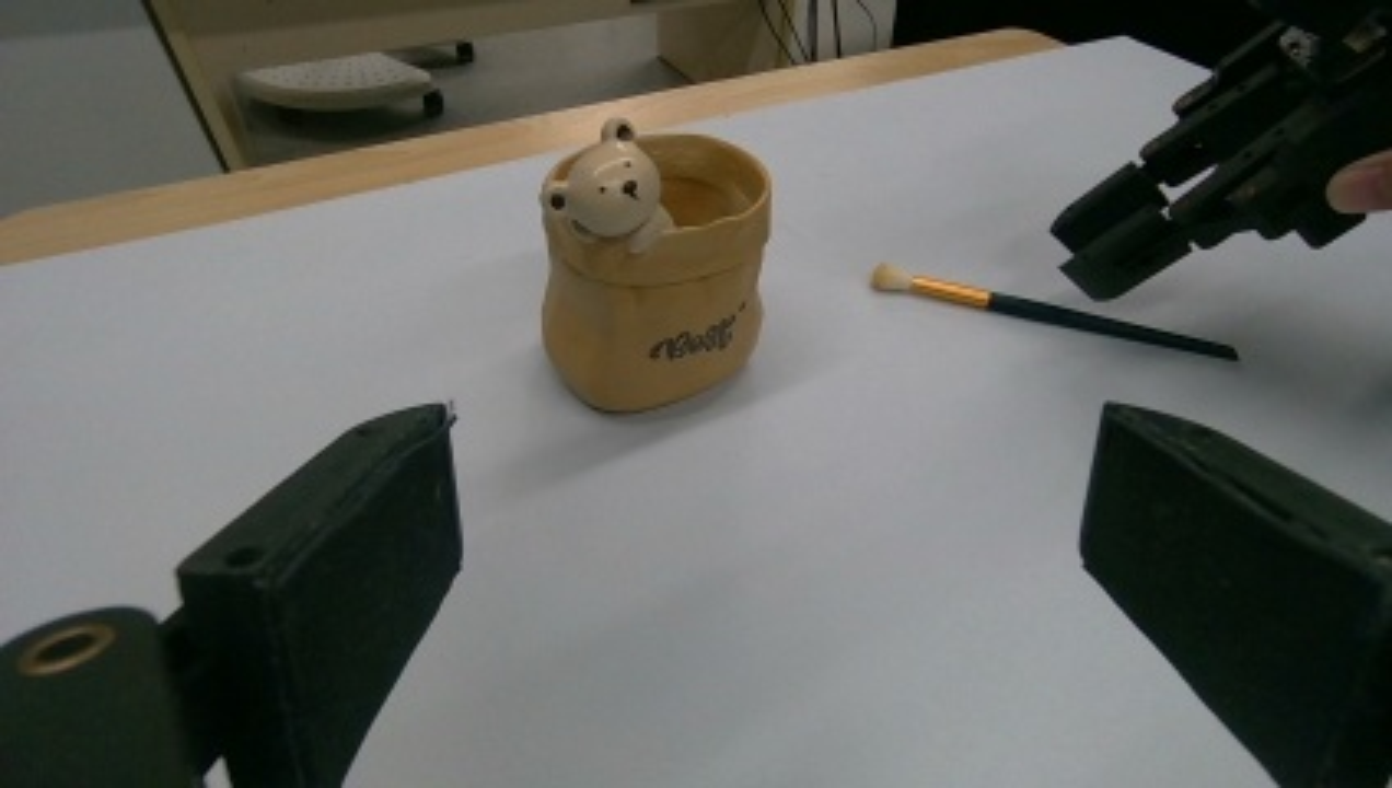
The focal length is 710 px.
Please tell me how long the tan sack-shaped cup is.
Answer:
About 10.0 cm
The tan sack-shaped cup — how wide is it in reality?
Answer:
About 7.1 cm
